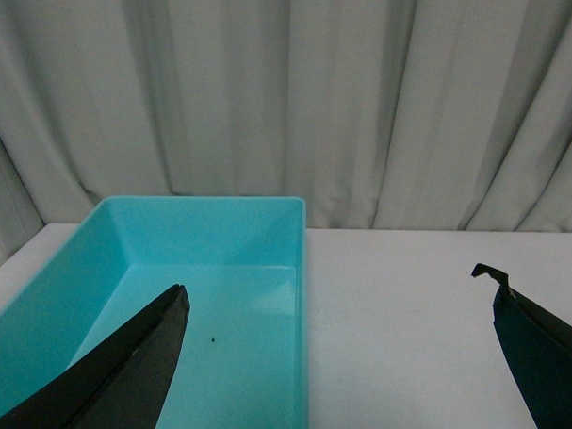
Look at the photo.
> How long is a straight line from the fingertips to the teal bin at (302, 288)? Answer in a sentence.
The gap is 24.3 cm.
